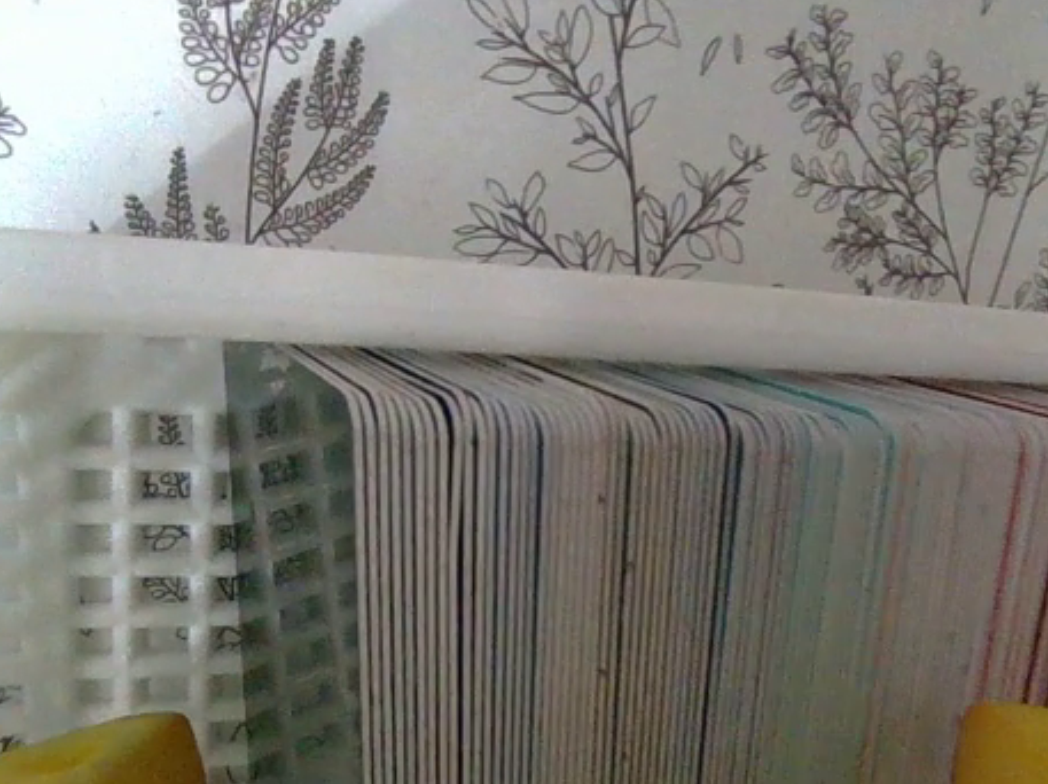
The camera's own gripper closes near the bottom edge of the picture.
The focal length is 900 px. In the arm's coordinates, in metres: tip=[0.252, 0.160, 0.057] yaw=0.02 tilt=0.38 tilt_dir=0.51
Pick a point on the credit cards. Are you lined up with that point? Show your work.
Credit cards: pixel (746, 665)
Going straight down, the gripper lands at: (580, 752)
Offset right in the picture ≈ 0.012 m
Offset up in the picture ≈ 0.014 m
Picture right, in the arm's axes = (cos(yaw), sin(yaw)) = (cos(0.02), sin(0.02)) = (1.000, 0.020)
Picture up, in the arm's axes = (-sin(yaw), cos(yaw)) = (-0.020, 1.000)
Move = offset right · picture right + offset up · picture up = 0.012 · (1.000, 0.020) + 0.014 · (-0.020, 1.000) = (0.012, 0.014) m
Target = tip + move = (0.252, 0.160) + (0.012, 0.014) = (0.264, 0.174) m
Length of the move = √(0.012² + 0.014²) = 0.018 m
Lined up (within 0.02 m)? 0.018 < 0.02, so yes
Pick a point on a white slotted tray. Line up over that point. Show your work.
White slotted tray: pixel (519, 285)
Going straight down, the gripper lands at: (580, 752)
Offset right in the picture ≈ -0.004 m
Offset up in the picture ≈ 0.049 m
Picture right, in the arm's axes = (cos(yaw), sin(yaw)) = (cos(0.02), sin(0.02)) = (1.000, 0.020)
Picture up, in the arm's axes = (-sin(yaw), cos(yaw)) = (-0.020, 1.000)
Move = offset right · picture right + offset up · picture up = -0.004 · (1.000, 0.020) + 0.049 · (-0.020, 1.000) = (-0.005, 0.049) m
Target = tip + move = (0.252, 0.160) + (-0.005, 0.049) = (0.247, 0.209) m
Length of the move = √((-0.005)² + 0.049²) = 0.049 m
Lined up already (within 0.02 m)? 0.049 ≥ 0.02, so no
